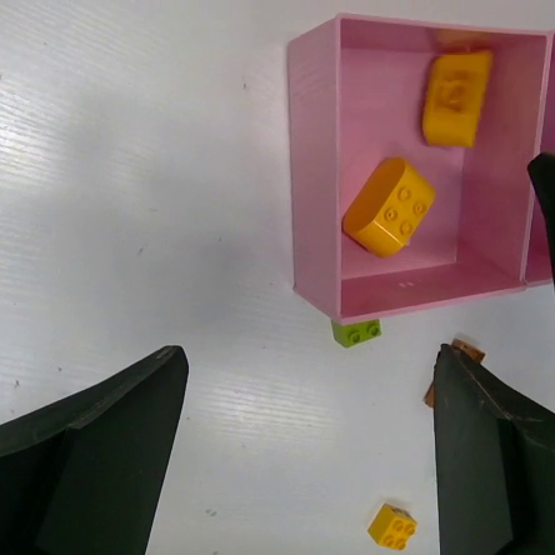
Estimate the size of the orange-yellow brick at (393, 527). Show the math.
Actual span ≈ 3.5 cm
Endpoints: (383, 545), (403, 511)
Span in the image = √((403 − 383)² + (545 − 511)²) = 39 px
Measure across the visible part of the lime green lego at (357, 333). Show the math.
Actual span ≈ 3.5 cm
Endpoints: (334, 334), (380, 333)
Span in the image = √((380 − 334)² + (334 − 333)²) = 46 px
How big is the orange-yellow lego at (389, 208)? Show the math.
Actual span ≈ 6.0 cm
Endpoints: (364, 245), (415, 170)
Span in the image = √((415 − 364)² + (245 − 170)²) = 91 px
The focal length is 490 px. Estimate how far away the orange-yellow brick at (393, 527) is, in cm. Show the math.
Distance = focal length × actual span ÷ span in the image = 490 × 3.5 ÷ 39 = 44.0 cm
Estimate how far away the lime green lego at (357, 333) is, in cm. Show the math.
Distance = focal length × actual span ÷ span in the image = 490 × 3.5 ÷ 46 = 37.3 cm
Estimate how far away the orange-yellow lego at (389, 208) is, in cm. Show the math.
Distance = focal length × actual span ÷ span in the image = 490 × 6.0 ÷ 91 = 32.3 cm
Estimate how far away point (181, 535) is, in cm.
37.4
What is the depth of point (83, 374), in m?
0.310
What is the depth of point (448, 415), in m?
0.116
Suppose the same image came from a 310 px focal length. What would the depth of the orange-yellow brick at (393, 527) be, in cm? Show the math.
Distance = focal length × actual span ÷ span in the image = 310 × 3.5 ÷ 39 = 27.8 cm
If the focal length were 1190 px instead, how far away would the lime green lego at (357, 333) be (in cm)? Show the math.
Distance = focal length × actual span ÷ span in the image = 1190 × 3.5 ÷ 46 = 90.5 cm
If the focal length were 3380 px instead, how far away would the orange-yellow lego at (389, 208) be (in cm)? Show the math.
Distance = focal length × actual span ÷ span in the image = 3380 × 6.0 ÷ 91 = 222.9 cm
